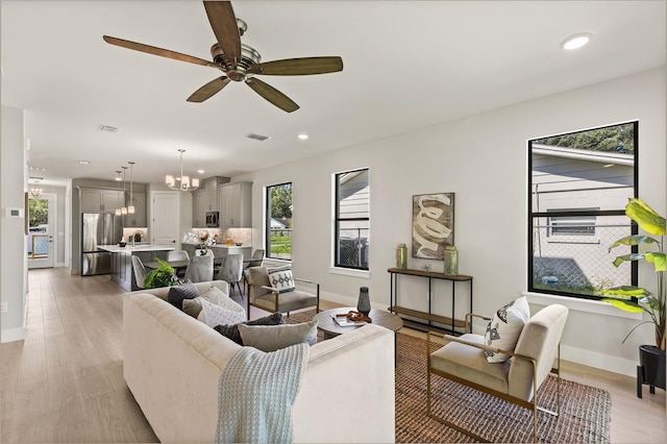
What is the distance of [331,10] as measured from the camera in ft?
6.75

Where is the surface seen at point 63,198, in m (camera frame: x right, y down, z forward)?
(-9.21, -0.80, 10.90)

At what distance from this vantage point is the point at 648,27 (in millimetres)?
2242

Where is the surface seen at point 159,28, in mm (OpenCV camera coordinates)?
(-1210, -1348, 2232)

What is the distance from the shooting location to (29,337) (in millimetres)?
3861

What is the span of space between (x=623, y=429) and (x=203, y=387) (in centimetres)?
274

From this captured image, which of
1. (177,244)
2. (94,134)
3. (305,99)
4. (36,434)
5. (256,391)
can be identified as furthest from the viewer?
(177,244)

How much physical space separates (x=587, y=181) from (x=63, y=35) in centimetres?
478

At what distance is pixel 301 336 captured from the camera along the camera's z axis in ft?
5.41

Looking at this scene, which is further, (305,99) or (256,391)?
(305,99)

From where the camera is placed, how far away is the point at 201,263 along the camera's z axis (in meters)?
5.29

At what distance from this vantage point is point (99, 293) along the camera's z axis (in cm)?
640

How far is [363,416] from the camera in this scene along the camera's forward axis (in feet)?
5.19

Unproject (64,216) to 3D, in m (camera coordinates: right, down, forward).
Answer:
(-9.16, -0.19, 10.89)

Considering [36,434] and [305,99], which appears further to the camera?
[305,99]

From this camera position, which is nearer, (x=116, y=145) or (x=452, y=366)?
(x=452, y=366)

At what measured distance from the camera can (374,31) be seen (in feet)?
7.48

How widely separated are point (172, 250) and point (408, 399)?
6095 millimetres

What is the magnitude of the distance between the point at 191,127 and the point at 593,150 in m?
4.81

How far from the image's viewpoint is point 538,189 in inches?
140

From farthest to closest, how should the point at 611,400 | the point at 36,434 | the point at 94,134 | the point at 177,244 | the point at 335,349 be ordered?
the point at 177,244, the point at 94,134, the point at 611,400, the point at 36,434, the point at 335,349

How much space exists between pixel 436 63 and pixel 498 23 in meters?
0.58

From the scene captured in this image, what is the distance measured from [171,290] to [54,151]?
5312 millimetres
